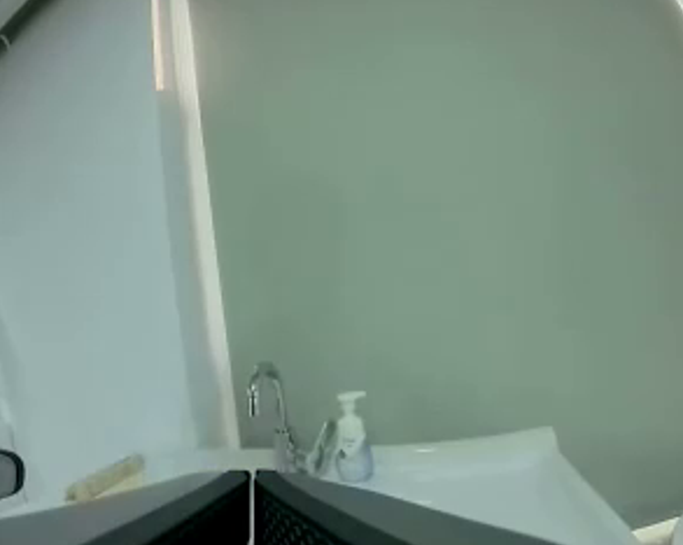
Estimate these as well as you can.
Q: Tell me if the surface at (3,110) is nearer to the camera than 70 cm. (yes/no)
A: No
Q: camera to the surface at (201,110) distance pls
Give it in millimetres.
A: Its depth is about 984 mm.
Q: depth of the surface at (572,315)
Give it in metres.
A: Roughly 0.743 m.
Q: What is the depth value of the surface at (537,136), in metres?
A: Maybe 0.786 m.
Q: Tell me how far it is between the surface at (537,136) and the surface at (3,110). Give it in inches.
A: Looks like 77.7 in.
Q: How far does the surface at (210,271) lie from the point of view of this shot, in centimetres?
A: Its depth is about 91.5 cm.
